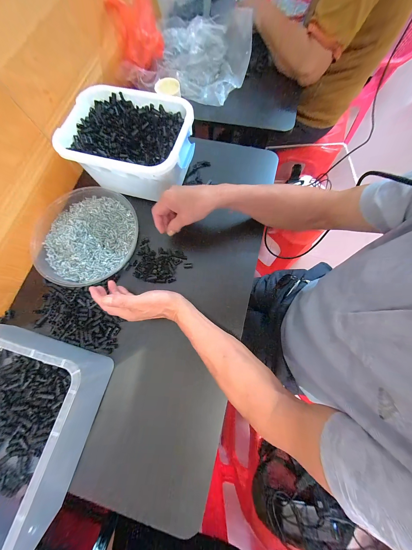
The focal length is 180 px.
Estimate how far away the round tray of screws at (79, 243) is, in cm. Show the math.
Endpoints: (34, 237), (137, 236)
Real size ~ 23.3 cm
Size in pixels = sqrt((137 - 34)**2 + (237 - 236)**2) = 103 px
Depth = focal length * real size / size in pixels = 180 * 23.3 / 103 = 40.7 cm
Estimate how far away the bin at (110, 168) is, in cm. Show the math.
Endpoints: (51, 142), (194, 142)
Real size ~ 31.5 cm
Size in pixels = 194 - 51 = 143 px
Depth = focal length * real size / size in pixels = 180 * 31.5 / 143 = 39.7 cm
